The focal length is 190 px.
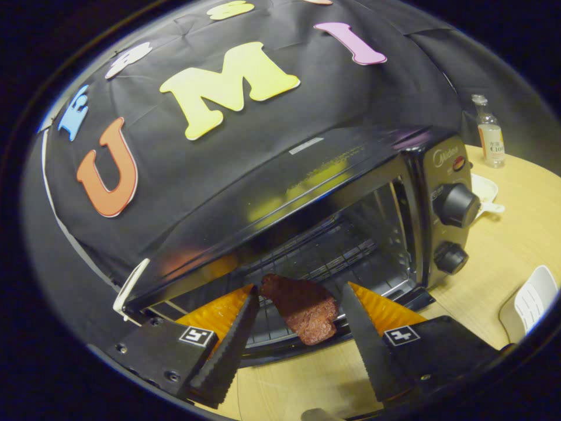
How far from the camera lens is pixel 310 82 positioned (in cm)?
41.0

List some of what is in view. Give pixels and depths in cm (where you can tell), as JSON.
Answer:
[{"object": "wire rack", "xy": [326, 256]}, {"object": "small bottle", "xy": [491, 135]}, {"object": "wooden table", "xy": [513, 240]}, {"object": "open toaster oven", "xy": [333, 204], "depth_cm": 8.7}]

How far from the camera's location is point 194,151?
1.465ft

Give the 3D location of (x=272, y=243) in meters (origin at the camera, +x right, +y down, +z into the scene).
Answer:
(-0.004, 0.019, 0.091)

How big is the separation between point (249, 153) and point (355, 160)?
407 millimetres

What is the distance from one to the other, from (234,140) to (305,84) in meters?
0.275

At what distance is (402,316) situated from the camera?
0.071 metres

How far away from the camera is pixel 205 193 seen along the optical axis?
1.568 ft

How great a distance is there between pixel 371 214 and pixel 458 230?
9.5cm

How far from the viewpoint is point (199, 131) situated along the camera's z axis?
435 mm

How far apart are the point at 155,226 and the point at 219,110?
16.76 inches

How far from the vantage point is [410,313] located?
72mm

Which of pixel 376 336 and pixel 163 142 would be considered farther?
pixel 163 142

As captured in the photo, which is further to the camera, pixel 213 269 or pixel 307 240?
pixel 307 240

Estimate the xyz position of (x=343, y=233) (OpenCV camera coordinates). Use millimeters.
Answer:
(95, 39, 272)

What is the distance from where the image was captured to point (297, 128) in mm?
455

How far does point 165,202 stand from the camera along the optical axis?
46.8 centimetres

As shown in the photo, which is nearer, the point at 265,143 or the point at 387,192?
the point at 387,192
